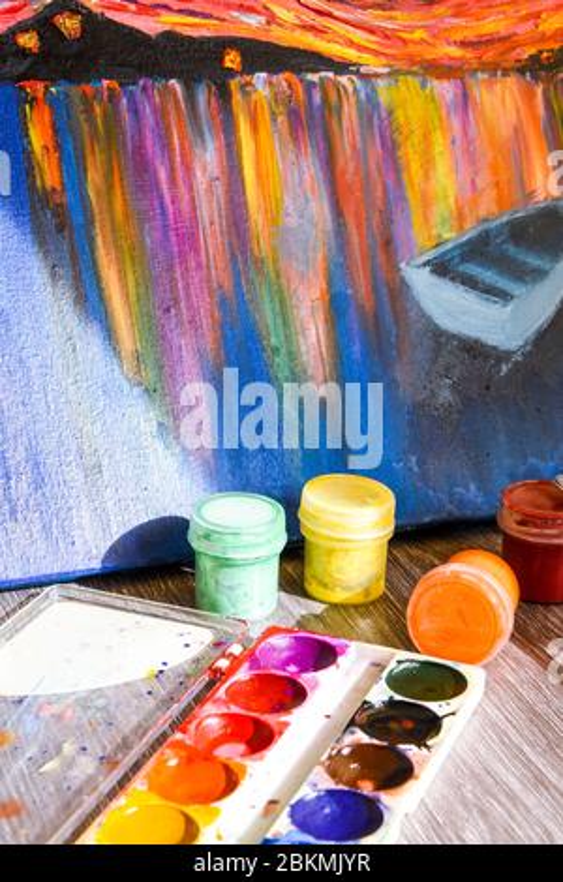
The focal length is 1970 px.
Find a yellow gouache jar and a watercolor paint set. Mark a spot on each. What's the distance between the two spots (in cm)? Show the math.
Yellow gouache jar: pixel (346, 537), depth ≈ 72.0 cm
Watercolor paint set: pixel (291, 742), depth ≈ 63.5 cm
Offset across the image ≈ 6.5 cm
Depth offset = 72.0 - 63.5 = 8.5 cm
Total distance = sqrt(offset across the image^2 + depth offset^2) = sqrt(6.5^2 + 8.5^2) = 10.7 cm
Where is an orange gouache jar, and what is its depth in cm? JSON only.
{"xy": [464, 608], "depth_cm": 68.9}
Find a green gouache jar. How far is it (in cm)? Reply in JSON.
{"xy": [237, 554], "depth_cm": 70.7}
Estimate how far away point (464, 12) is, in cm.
76.1
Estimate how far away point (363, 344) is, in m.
0.762
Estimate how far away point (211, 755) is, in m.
0.627
